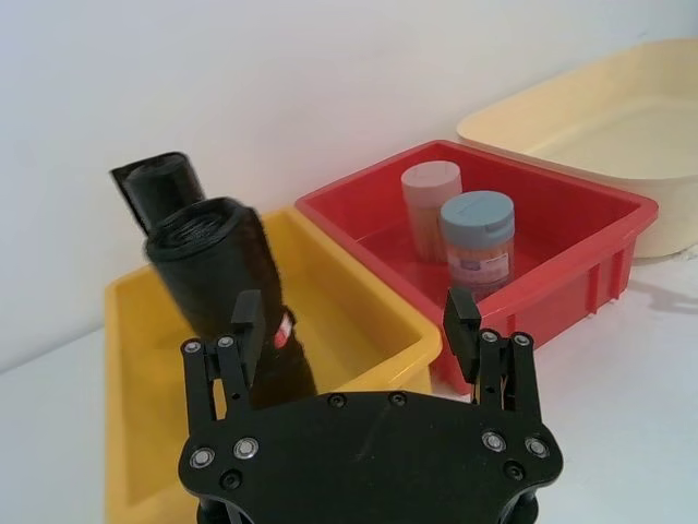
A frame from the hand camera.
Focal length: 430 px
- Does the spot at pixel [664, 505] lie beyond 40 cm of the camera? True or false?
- False.
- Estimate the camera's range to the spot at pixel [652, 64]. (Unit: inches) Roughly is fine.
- Depth: 23 in.
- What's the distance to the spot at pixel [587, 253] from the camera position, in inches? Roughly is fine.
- Roughly 10 in from the viewpoint.
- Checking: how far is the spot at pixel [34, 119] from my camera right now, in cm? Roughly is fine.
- Around 33 cm.
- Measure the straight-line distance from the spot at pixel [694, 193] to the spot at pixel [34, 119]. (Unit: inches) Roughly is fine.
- 19 in
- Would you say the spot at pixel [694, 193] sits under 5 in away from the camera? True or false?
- False.
